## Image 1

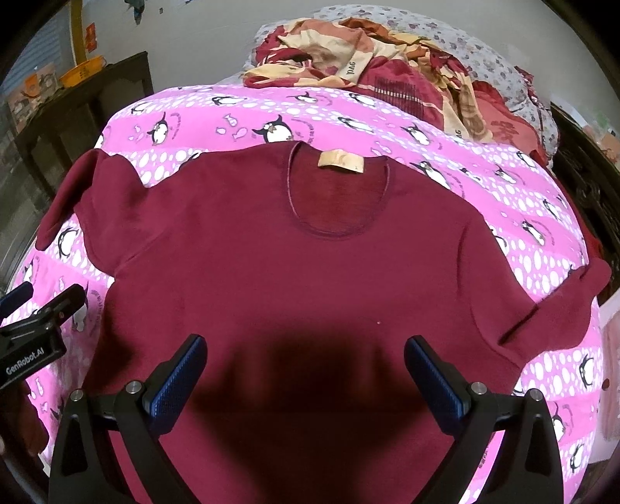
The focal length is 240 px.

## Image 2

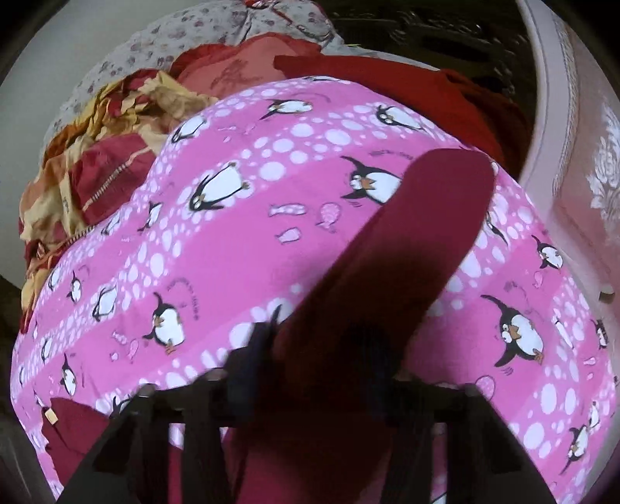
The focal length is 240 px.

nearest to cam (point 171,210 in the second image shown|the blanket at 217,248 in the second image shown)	The blanket at 217,248 in the second image shown.
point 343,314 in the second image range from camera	0.10 m.
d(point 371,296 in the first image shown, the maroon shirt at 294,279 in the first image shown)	0.06 m.
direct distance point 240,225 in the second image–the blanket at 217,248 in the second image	0.02 m.
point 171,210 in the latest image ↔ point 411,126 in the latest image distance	0.24 m.
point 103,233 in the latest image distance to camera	0.25 m.
